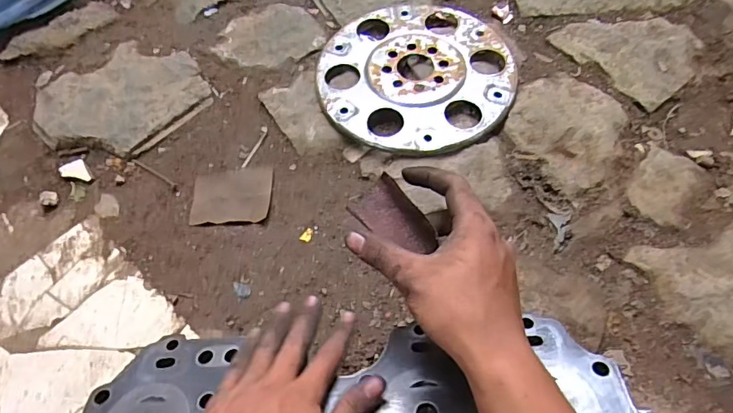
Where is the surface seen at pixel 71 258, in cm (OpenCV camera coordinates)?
(-34.4, 6.0, 58.9)

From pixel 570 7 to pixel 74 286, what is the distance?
0.745 meters

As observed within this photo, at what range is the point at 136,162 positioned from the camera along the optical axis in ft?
2.099

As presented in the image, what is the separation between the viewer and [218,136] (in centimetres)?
66.4

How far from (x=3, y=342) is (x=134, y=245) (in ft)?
0.528

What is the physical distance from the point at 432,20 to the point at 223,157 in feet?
1.172

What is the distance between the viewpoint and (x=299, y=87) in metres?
0.679

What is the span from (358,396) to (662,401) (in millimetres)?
325

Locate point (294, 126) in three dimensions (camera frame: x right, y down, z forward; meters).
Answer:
(-0.094, -0.103, 0.648)

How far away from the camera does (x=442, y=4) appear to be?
73.7cm

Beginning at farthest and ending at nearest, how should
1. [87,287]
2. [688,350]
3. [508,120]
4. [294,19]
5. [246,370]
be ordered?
[294,19]
[508,120]
[87,287]
[688,350]
[246,370]

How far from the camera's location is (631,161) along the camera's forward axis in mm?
611

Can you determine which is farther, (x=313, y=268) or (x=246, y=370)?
(x=313, y=268)

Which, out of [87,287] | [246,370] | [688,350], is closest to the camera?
[246,370]

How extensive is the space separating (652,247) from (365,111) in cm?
37.1

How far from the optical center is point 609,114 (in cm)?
61.8

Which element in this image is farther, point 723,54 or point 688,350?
point 723,54

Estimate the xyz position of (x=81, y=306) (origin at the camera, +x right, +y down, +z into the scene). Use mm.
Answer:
(-316, 111, 561)

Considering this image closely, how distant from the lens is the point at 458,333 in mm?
299

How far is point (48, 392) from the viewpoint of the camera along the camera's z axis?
20.27 inches

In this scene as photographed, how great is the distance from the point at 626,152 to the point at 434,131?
239 mm

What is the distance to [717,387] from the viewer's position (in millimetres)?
491
